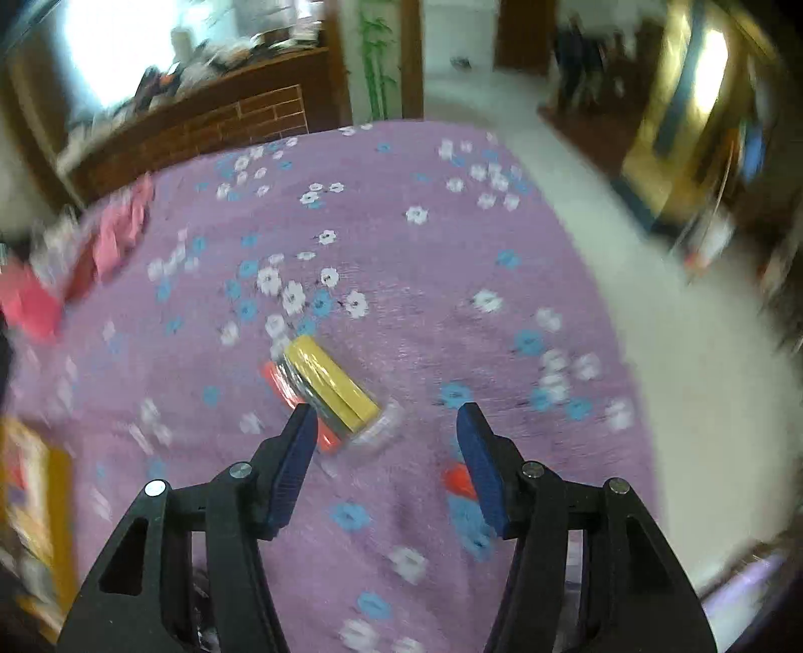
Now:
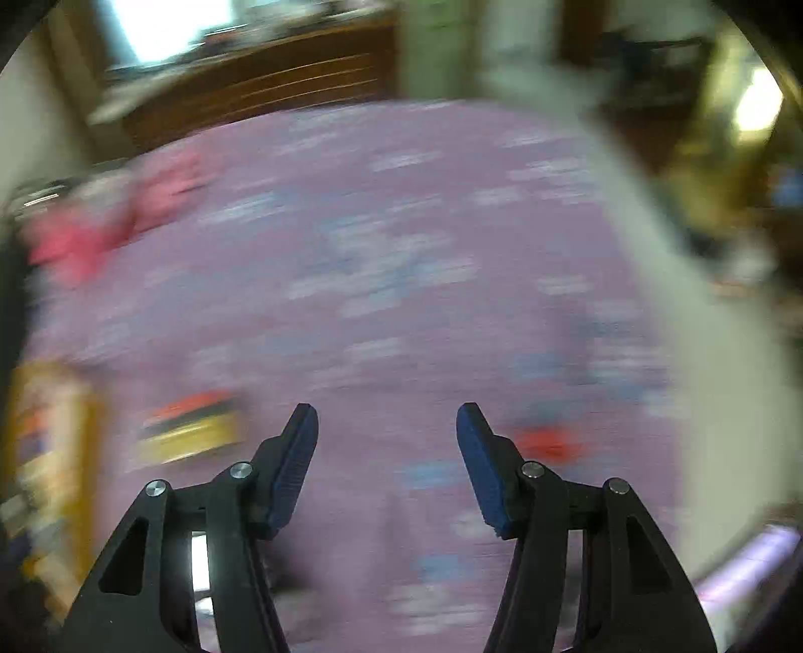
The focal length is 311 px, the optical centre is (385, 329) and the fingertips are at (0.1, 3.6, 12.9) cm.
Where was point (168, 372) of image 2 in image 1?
[126, 424]
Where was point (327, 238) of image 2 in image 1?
[259, 276]
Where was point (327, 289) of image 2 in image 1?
[260, 330]
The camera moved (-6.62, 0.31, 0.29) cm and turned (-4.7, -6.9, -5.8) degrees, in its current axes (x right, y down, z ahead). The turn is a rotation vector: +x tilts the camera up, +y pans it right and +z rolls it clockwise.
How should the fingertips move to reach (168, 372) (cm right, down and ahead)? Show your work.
Same point in image 1: (126, 424)
Lens distortion: too large to triangulate
Estimated depth ~ 23.2 cm
Right of the camera ~ -19.9 cm
Down from the camera ~ 3.9 cm
Offset = (right, down, depth) - fingertips = (-19.9, 3.9, 23.2) - (0.1, 3.6, 12.9) = (-20.0, 0.3, 10.3) cm
If I closed now, would that point be between the fingertips? no
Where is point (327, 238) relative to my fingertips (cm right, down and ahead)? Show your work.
Same point in image 1: (259, 276)
Lens distortion: too large to triangulate
Estimated depth ~ 28.5 cm
Right of the camera ~ -5.6 cm
Down from the camera ~ -8.7 cm
Offset = (right, down, depth) - fingertips = (-5.6, -8.7, 28.5) - (0.1, 3.6, 12.9) = (-5.7, -12.3, 15.6) cm
If I closed now, would that point be between the fingertips? no
